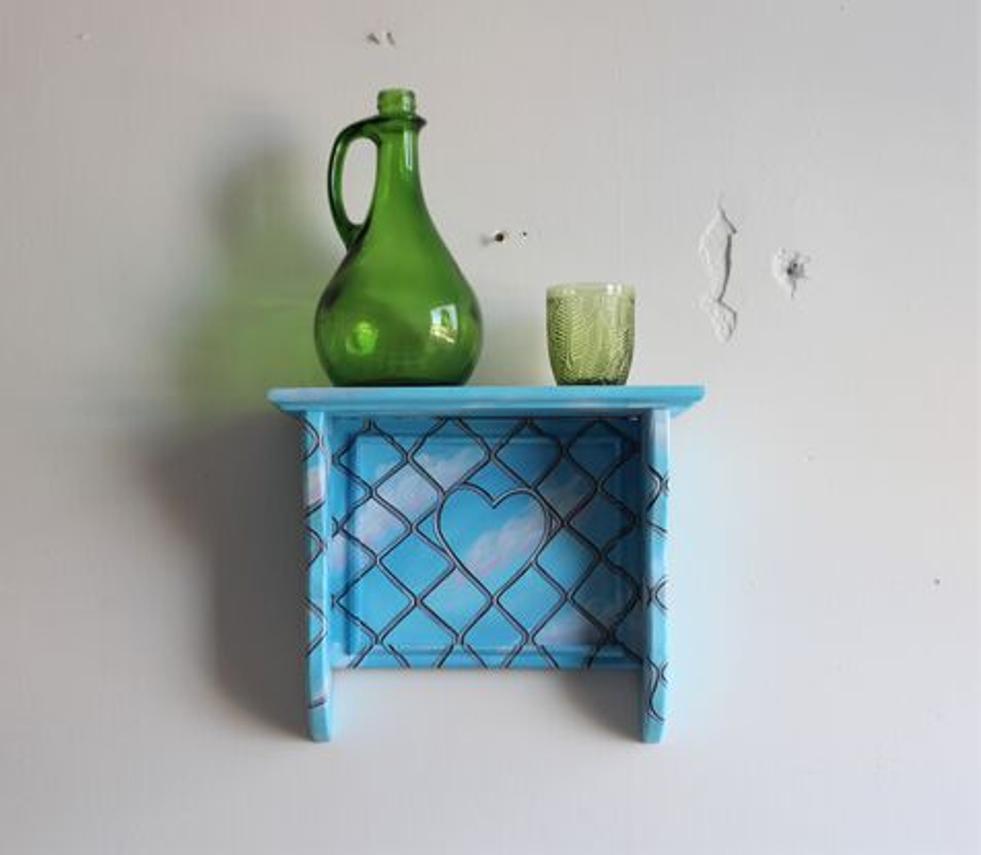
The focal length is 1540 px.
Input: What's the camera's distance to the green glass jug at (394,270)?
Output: 138 cm
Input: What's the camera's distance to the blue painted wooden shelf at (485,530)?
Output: 147 cm
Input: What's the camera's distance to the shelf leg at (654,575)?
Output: 141 cm
